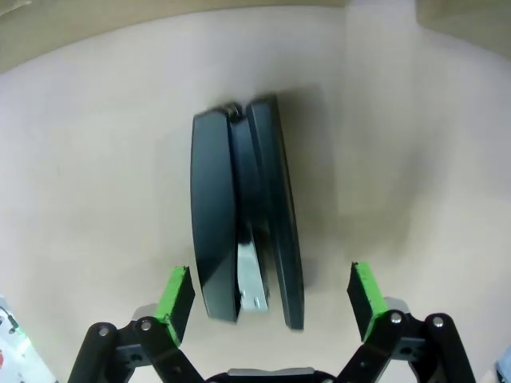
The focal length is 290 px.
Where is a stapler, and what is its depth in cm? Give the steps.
Pixel: (240, 187)
Opposite edges: (192, 224), (294, 211)
Size in pixels = sqrt((294 - 192)^2 + (224 - 211)^2) = 103 px
Physical size ≈ 4.6 cm
Depth = focal length * physical size / size in pixels = 290 * 4.6 / 103 = 13.0 cm
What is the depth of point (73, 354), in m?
0.243
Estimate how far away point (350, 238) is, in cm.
15.9
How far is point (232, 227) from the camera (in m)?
0.127
